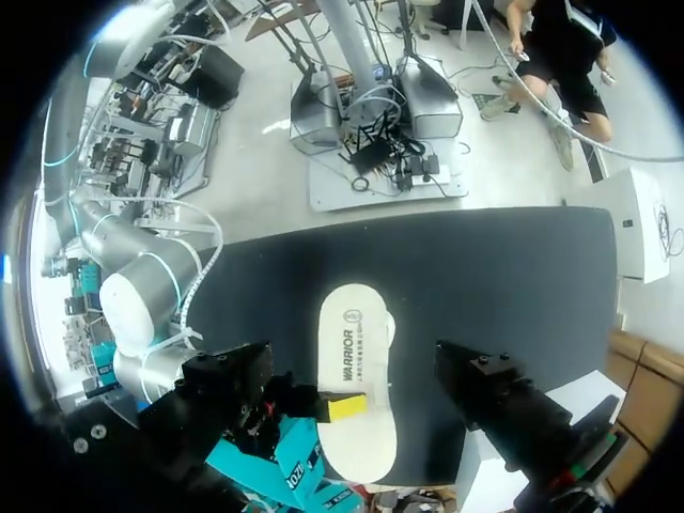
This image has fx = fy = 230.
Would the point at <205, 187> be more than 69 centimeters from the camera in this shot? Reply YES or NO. YES
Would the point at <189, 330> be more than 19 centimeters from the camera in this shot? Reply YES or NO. YES
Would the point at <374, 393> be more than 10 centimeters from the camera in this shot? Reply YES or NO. YES
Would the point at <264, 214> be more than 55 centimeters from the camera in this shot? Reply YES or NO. YES
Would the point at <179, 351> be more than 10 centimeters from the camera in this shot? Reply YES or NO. YES
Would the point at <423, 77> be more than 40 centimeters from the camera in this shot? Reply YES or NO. YES
